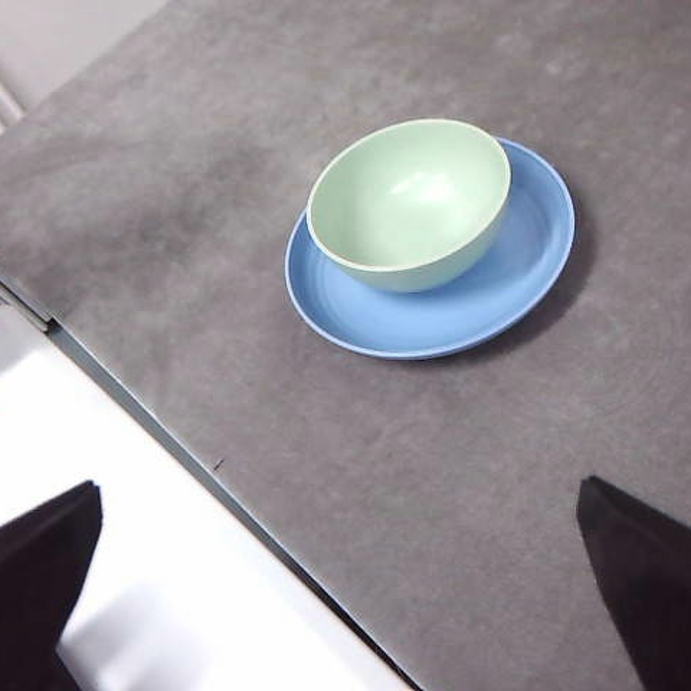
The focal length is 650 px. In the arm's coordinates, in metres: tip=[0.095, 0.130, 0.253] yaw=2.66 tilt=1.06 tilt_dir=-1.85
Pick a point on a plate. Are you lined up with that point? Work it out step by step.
Plate: at (503, 294)
Going straight down, the gripper lands: below the image
Gap right in the image ≈ 0.032 m
Gap up in the image ≈ 0.230 m
Image right, in the arm's axes = (cos(yaw), sin(yaw)) = (cos(2.66), sin(2.66)) = (-0.886, 0.463)
Image up, in the arm's axes = (-sin(yaw), cos(yaw)) = (-0.463, -0.886)
Move = gap right × image right + gap up × image up = 0.032 × (-0.886, 0.463) + 0.230 × (-0.463, -0.886) = (-0.135, -0.189) m
Target = tip + move = (0.095, 0.130) + (-0.135, -0.189) = (-0.040, -0.059) m
Distance to move = √((-0.135)² + (-0.189)²) = 0.232 m
Lined up (within 0.02 m)? 0.232 ≥ 0.02, so no
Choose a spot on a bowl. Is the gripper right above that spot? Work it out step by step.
Bowl: at (411, 203)
Going straight down, the gripper lands: below the image
Gap right in the image ≈ -0.020 m
Gap up in the image ≈ 0.320 m
Image right, in the arm's axes = (cos(yaw), sin(yaw)) = (cos(2.66), sin(2.66)) = (-0.886, 0.463)
Image up, in the arm's axes = (-sin(yaw), cos(yaw)) = (-0.463, -0.886)
Move = gap right × image right + gap up × image up = -0.020 × (-0.886, 0.463) + 0.320 × (-0.463, -0.886) = (-0.130, -0.293) m
Target = tip + move = (0.095, 0.130) + (-0.130, -0.293) = (-0.035, -0.163) m
Distance to move = √((-0.130)² + (-0.293)²) = 0.321 m
Lined up (within 0.02 m)? 0.321 ≥ 0.02, so no
